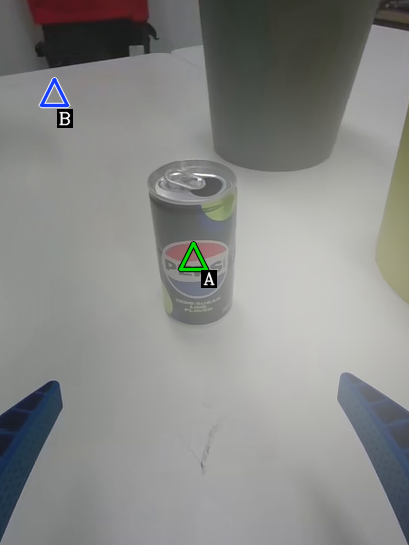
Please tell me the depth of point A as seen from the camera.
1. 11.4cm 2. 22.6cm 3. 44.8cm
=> 2
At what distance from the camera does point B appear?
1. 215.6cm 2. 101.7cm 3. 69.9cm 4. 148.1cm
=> 3
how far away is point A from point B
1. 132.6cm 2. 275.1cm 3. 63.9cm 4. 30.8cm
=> 3
